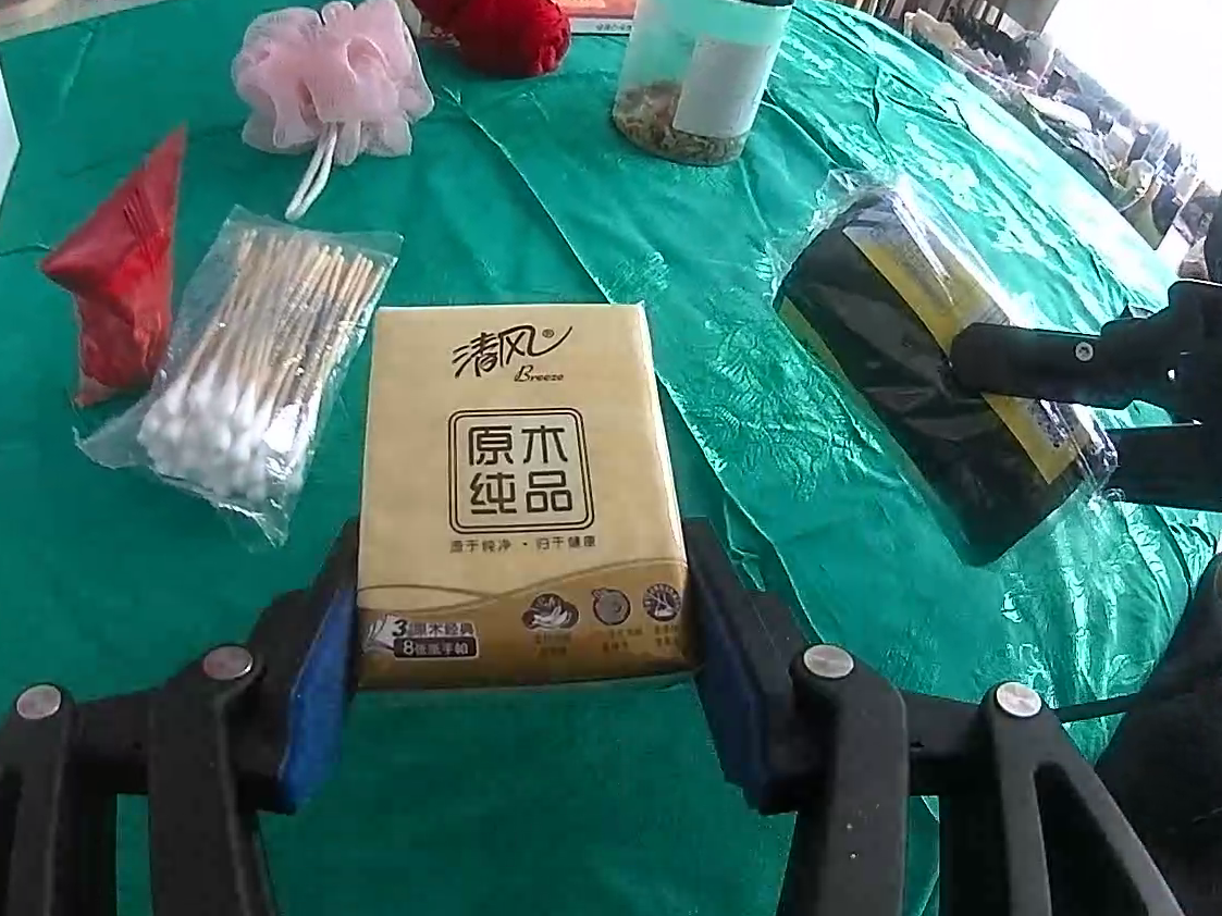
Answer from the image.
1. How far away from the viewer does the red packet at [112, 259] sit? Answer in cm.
About 12.7cm from the camera.
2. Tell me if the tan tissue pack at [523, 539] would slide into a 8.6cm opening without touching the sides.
yes
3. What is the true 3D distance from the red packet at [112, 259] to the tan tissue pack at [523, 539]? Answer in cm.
The distance is about 10.7cm.
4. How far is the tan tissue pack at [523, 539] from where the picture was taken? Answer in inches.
The depth is 4.0in.
